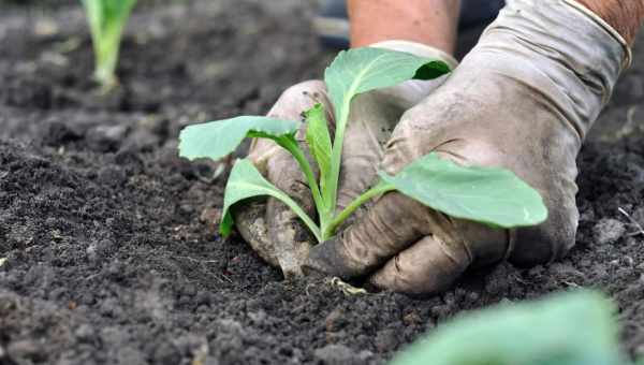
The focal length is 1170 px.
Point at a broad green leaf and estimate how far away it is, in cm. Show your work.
Position in the image: (471, 192)
Edge pixels: (379, 173), (546, 212)
Size in pixels = sqrt((546 - 379)^2 + (212 - 173)^2) = 171 px
Actual size ≈ 9.4 cm
Depth = focal length * actual size / size in pixels = 1170 * 9.4 / 171 = 64.3 cm
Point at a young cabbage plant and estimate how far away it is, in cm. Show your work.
Position in the image: (327, 154)
Edge pixels: (186, 128), (540, 195)
Size in pixels = sqrt((540 - 186)^2 + (195 - 128)^2) = 360 px
Actual size ≈ 21.2 cm
Depth = focal length * actual size / size in pixels = 1170 * 21.2 / 360 = 68.9 cm
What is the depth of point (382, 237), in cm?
71.9
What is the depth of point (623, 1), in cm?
76.6
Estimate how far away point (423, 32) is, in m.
0.890
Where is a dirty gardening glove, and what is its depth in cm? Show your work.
Position in the image: (355, 161)
Edge pixels: (250, 243), (422, 45)
Size in pixels = sqrt((422 - 250)^2 + (243 - 45)^2) = 262 px
Actual size ≈ 17.4 cm
Depth = focal length * actual size / size in pixels = 1170 * 17.4 / 262 = 77.7 cm
